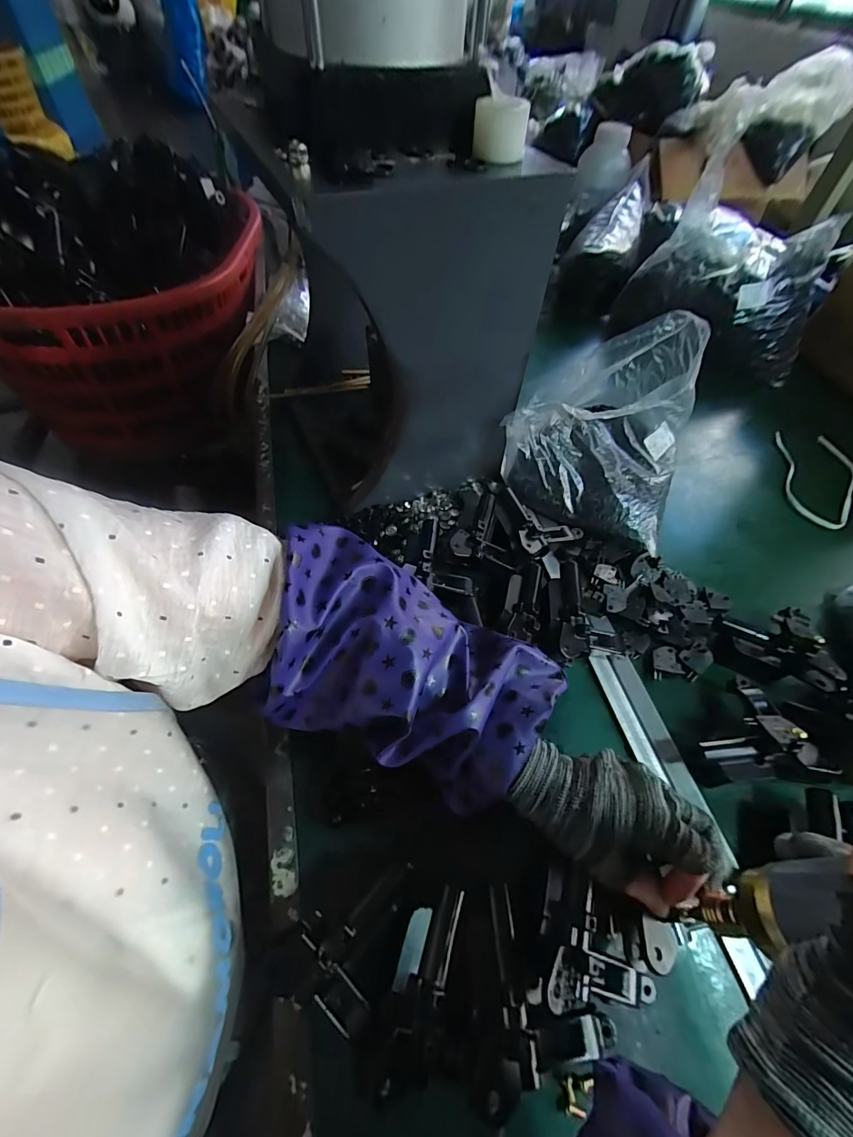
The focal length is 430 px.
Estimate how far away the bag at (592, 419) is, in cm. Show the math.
Edges: (674, 312), (615, 539)
Physical span ≈ 24.1 cm
Span in the image = √((674 − 615)² + (539 − 312)²) = 235 px
Distance from the camera = focal length × physical span ÷ span in the image = 430 × 24.1 ÷ 235 = 44.1 cm
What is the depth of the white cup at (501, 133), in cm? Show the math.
Edges: (500, 93), (500, 166)
Physical span ≈ 4.9 cm
Span in the image = 166 − 93 = 73 px
Distance from the camera = focal length × physical span ÷ span in the image = 430 × 4.9 ÷ 73 = 28.9 cm
